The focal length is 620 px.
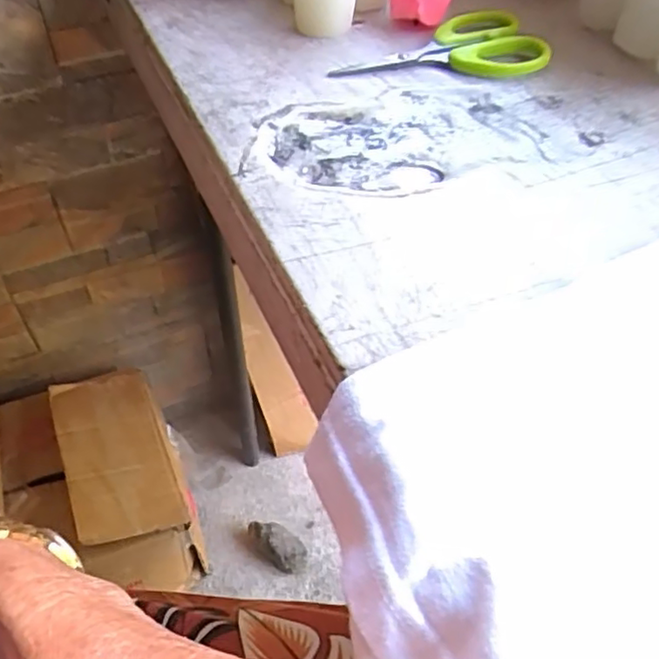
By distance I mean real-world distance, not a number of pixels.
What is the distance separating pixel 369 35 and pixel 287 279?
0.679ft

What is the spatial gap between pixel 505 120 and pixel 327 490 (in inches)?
8.74

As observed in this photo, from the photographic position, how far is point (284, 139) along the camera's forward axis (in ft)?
1.052

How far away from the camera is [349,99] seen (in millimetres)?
336

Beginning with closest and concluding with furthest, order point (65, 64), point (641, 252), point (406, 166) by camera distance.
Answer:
1. point (641, 252)
2. point (406, 166)
3. point (65, 64)

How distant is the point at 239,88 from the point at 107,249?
0.480 meters

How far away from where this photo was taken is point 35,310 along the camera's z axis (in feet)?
2.569

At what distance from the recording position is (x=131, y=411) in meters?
0.829

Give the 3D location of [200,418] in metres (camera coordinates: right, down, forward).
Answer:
(-0.226, 0.156, 1.071)

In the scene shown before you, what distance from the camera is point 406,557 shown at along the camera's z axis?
0.584ft

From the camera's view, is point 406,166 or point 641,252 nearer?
point 641,252

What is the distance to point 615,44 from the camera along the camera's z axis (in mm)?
377

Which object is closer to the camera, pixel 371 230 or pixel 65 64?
pixel 371 230

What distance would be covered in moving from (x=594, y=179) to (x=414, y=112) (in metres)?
0.095

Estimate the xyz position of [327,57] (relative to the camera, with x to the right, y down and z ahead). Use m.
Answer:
(-0.002, -0.156, 0.365)

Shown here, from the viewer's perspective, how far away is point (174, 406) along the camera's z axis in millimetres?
1068

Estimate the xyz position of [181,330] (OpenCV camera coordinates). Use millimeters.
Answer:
(-223, 2, 925)

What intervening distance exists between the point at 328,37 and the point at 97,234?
1.518 feet

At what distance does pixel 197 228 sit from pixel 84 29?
0.870ft

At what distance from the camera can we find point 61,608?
0.559ft

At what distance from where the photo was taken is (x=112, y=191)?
71.7 centimetres

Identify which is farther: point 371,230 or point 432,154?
point 432,154

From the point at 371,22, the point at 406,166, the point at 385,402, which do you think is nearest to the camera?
the point at 385,402
